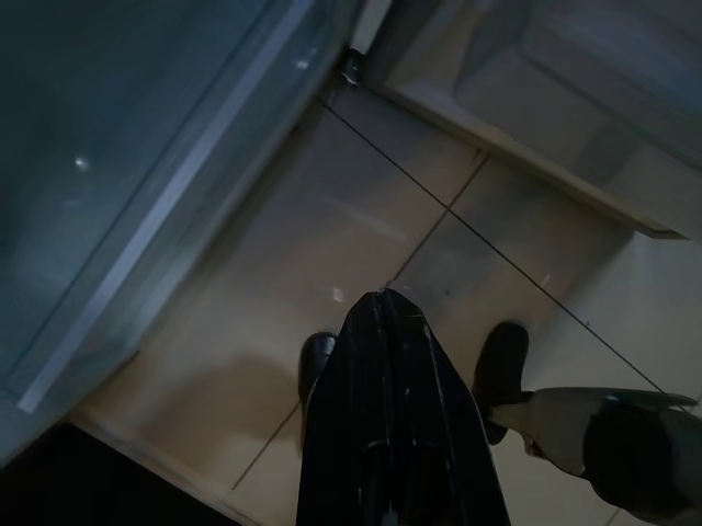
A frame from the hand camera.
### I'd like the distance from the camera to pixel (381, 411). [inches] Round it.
Roughly 3 inches from the viewpoint.

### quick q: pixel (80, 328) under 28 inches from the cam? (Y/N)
Y

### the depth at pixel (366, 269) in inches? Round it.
Pixel (366, 269) sits about 28 inches away.

